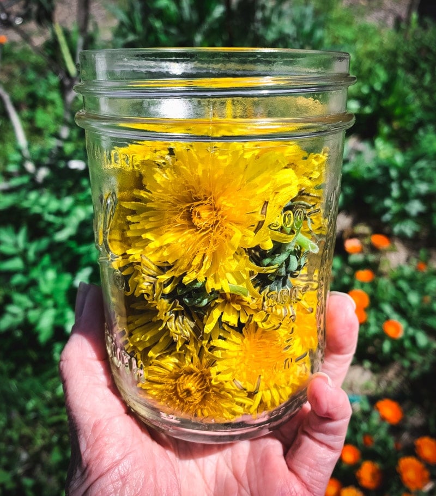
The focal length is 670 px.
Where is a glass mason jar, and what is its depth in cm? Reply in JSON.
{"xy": [215, 228], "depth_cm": 20.0}
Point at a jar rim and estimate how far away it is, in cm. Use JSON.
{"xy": [210, 71], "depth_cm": 20.2}
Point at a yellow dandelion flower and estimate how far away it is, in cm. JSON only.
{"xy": [210, 212], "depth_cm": 19.9}
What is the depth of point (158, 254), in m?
0.201
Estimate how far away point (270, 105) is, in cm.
20.1
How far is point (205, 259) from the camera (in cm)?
20.0
